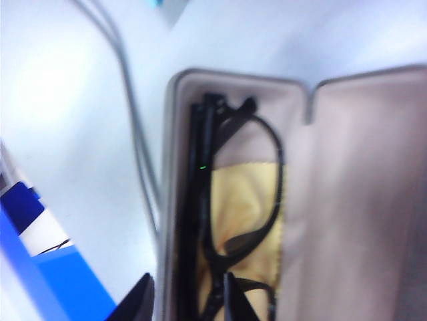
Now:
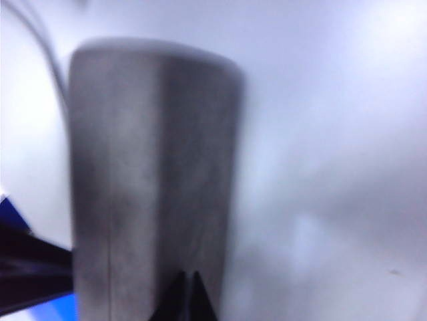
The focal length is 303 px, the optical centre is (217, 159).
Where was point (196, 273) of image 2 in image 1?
on the gripper
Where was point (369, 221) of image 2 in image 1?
out of view
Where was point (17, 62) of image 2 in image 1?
[67, 62]
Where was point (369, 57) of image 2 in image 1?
out of view
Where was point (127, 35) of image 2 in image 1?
[207, 55]
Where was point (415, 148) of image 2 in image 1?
out of view
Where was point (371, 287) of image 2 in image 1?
out of view
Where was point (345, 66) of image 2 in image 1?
out of view
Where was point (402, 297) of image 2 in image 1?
out of view
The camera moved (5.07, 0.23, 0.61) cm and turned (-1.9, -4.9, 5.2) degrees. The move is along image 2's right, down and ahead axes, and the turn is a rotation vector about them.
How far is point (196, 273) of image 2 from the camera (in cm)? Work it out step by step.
Same point in image 1: it moves with the camera, so can't triangulate
Estimated depth ~ 9.2 cm
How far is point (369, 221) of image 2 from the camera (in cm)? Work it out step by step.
Same point in image 1: out of view, so can't triangulate
Estimated depth ~ 11.1 cm
